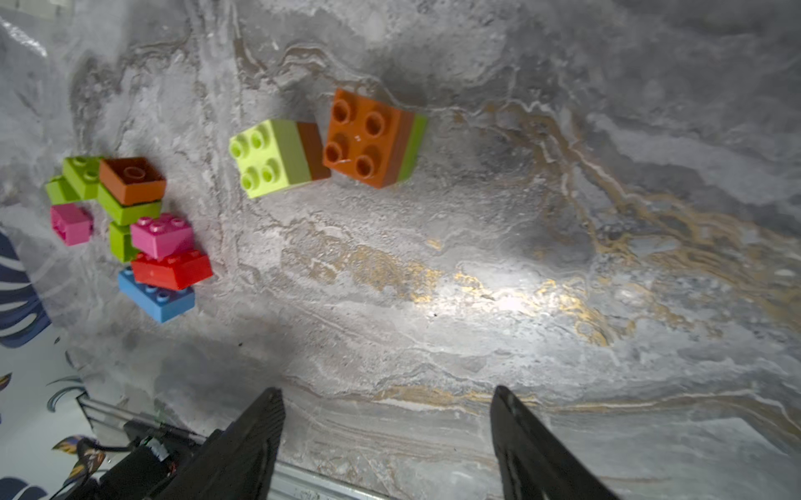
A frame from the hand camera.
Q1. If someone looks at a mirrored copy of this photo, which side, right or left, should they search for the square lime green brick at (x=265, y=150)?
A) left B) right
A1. B

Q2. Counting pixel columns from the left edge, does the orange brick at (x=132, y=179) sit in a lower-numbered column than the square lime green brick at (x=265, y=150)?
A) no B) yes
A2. B

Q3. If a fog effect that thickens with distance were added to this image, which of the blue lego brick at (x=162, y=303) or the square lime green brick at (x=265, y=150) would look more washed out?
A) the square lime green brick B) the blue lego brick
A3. B

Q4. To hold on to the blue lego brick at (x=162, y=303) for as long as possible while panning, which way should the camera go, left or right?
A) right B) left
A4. B

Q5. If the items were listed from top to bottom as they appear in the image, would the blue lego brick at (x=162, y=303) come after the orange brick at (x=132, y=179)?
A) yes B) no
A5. A

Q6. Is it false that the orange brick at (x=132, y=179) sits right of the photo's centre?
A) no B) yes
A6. B

